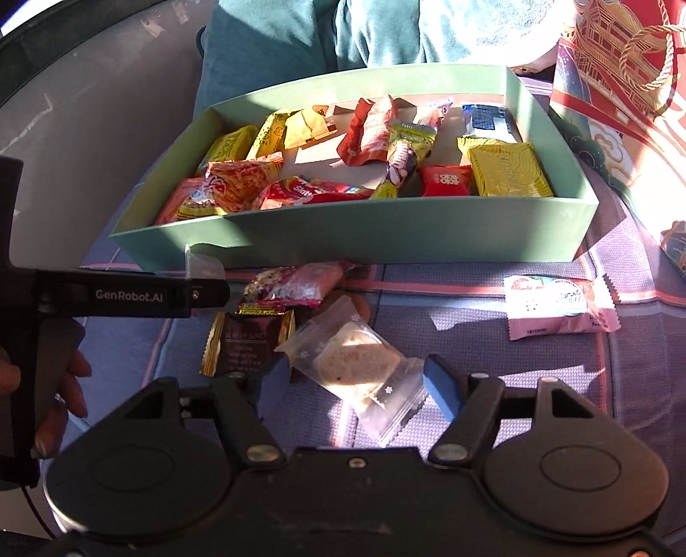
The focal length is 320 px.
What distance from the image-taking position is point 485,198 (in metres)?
0.155

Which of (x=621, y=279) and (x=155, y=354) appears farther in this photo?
(x=155, y=354)

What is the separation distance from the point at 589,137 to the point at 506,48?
0.661ft

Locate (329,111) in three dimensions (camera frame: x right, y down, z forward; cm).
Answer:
(-3.3, -21.0, 35.2)

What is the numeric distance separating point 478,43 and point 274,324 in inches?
17.77

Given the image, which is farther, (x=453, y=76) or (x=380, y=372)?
(x=453, y=76)

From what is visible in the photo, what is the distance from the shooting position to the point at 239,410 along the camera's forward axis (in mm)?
71

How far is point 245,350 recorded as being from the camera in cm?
19.2

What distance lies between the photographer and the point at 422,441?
0.135 meters

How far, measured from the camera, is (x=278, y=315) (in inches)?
7.75

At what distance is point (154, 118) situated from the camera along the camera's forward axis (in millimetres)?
904

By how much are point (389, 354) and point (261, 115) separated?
356mm

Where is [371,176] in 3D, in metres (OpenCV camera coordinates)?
(0.014, -0.092, 0.267)

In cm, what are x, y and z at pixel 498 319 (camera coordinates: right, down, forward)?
(8.5, 2.2, 17.5)

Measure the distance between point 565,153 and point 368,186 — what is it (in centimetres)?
16.1

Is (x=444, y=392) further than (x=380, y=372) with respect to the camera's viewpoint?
No

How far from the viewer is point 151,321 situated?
234mm

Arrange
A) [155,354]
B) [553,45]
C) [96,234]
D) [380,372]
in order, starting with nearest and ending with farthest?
1. [380,372]
2. [155,354]
3. [553,45]
4. [96,234]

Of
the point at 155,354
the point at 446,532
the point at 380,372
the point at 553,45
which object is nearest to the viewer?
the point at 446,532

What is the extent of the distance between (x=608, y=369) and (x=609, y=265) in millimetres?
78

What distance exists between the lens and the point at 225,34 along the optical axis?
459mm

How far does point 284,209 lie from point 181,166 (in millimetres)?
225

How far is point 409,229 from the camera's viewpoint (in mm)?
183
